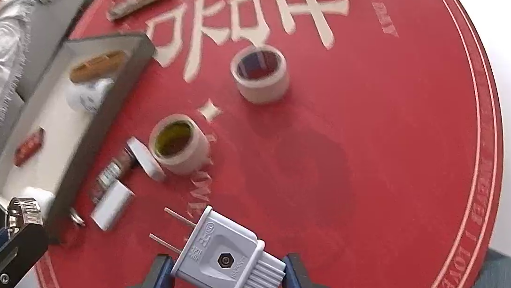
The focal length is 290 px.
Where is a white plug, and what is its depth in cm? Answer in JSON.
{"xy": [223, 258], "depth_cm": 11.1}
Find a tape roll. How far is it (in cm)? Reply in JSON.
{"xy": [257, 69], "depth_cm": 29.1}
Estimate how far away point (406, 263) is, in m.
0.192
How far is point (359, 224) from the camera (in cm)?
21.5
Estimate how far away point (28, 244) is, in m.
0.124
